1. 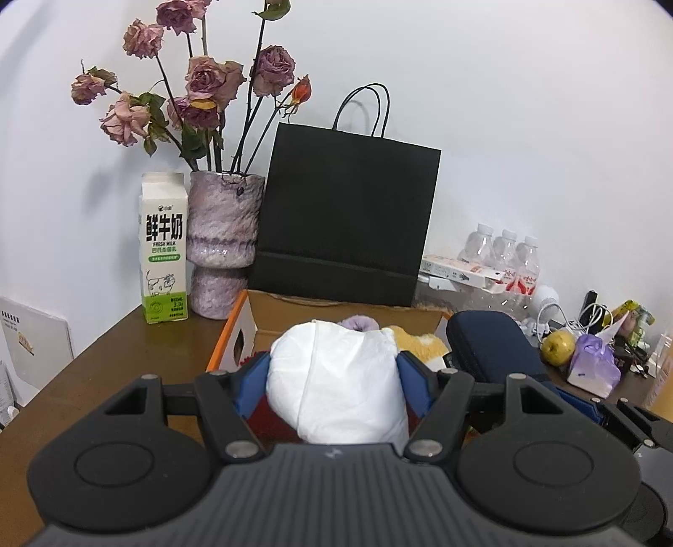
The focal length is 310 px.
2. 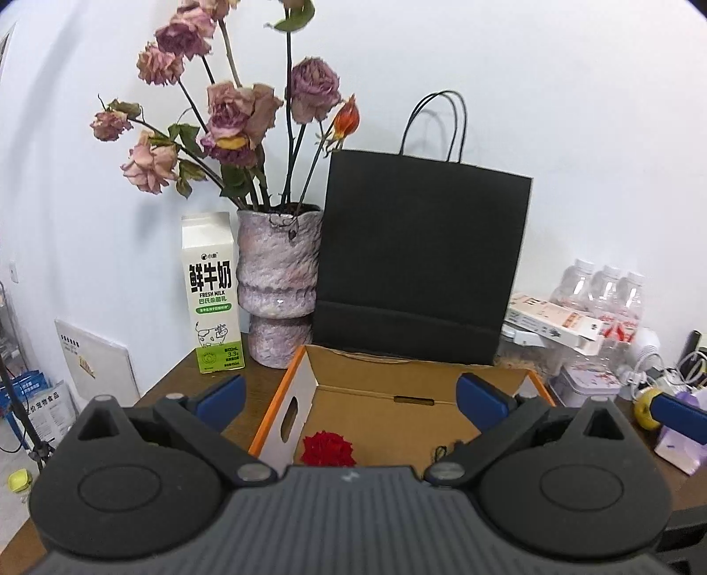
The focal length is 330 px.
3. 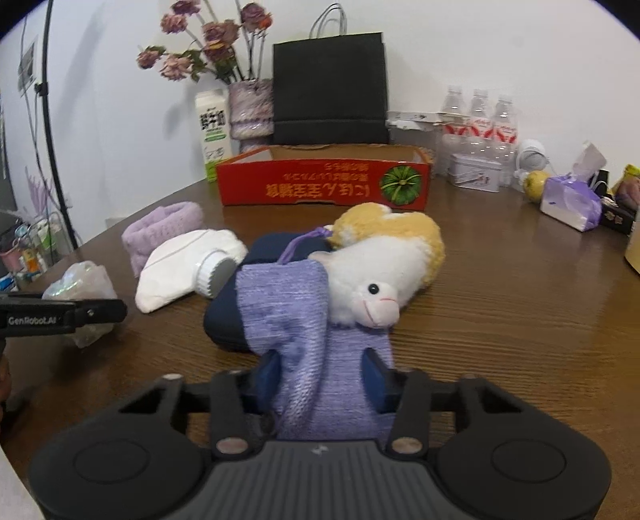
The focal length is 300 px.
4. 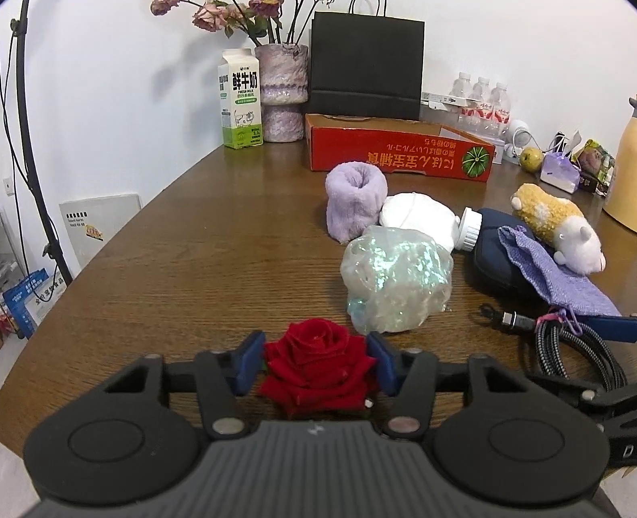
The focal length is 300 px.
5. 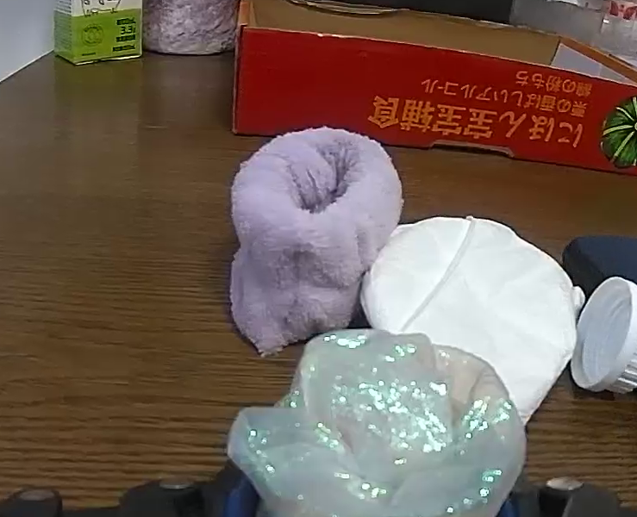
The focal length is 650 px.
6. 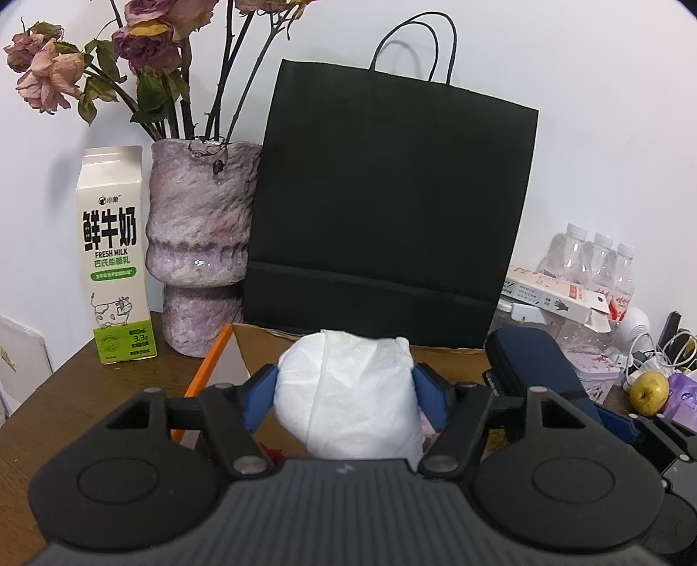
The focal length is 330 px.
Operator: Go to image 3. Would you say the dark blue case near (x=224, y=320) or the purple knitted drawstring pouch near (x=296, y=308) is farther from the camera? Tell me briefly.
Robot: The dark blue case, I'd say.
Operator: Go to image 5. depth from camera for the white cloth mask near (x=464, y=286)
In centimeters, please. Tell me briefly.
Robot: Depth: 22 centimeters.
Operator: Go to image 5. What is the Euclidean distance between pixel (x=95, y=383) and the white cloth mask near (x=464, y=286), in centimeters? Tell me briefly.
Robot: Estimated: 13 centimeters.
